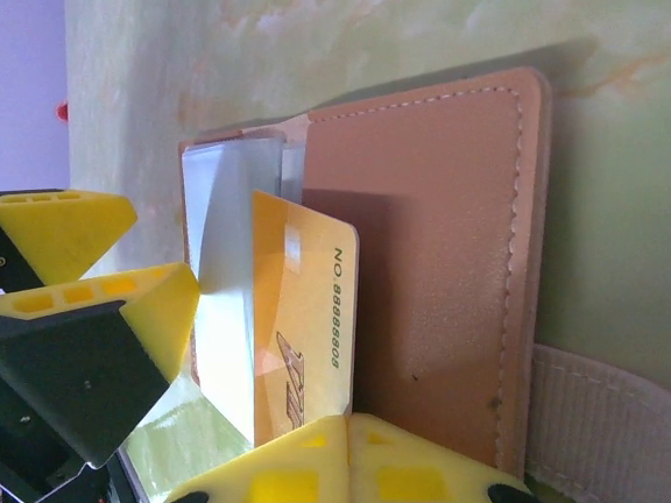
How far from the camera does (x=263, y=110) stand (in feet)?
0.481

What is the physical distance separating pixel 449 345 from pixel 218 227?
0.094 metres

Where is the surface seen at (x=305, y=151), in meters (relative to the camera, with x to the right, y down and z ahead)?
(-0.007, -0.024, 0.112)

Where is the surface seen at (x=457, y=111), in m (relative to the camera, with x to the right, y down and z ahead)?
(0.021, -0.024, 0.077)

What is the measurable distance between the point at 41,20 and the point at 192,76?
57.5 centimetres

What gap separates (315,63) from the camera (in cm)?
12.2

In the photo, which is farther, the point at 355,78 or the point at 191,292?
the point at 191,292

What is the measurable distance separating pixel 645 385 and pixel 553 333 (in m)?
0.014

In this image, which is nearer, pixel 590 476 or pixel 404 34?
pixel 590 476

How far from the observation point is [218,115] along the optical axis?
0.579 feet

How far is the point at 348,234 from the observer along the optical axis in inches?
3.35

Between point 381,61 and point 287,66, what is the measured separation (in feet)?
0.141

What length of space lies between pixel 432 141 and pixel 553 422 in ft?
0.167

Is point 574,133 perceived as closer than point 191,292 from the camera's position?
Yes

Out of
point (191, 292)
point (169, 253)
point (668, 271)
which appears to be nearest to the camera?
point (668, 271)

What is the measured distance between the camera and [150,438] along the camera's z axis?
0.936ft

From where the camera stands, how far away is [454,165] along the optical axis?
77 mm

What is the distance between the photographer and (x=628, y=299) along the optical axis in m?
0.062

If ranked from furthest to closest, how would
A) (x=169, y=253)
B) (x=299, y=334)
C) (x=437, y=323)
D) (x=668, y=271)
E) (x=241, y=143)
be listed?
(x=169, y=253)
(x=241, y=143)
(x=299, y=334)
(x=437, y=323)
(x=668, y=271)

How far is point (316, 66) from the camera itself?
122mm

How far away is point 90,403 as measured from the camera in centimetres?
13.7

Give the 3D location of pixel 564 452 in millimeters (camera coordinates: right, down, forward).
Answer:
(36, 31, 69)

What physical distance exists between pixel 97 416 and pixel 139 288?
41 mm
